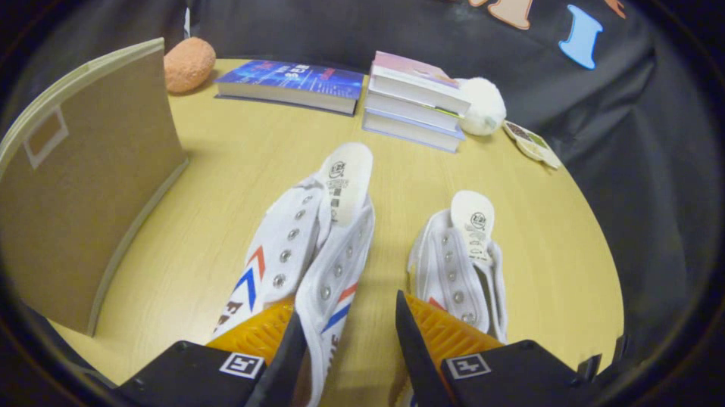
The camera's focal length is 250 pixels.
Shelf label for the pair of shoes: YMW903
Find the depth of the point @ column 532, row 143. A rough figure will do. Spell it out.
Fifty-three centimetres.

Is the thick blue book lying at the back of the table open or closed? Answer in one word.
Closed

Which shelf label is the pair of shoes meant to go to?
YMW903

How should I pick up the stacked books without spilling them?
Support the stack from underneath

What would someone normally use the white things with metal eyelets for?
Wearing on the feet

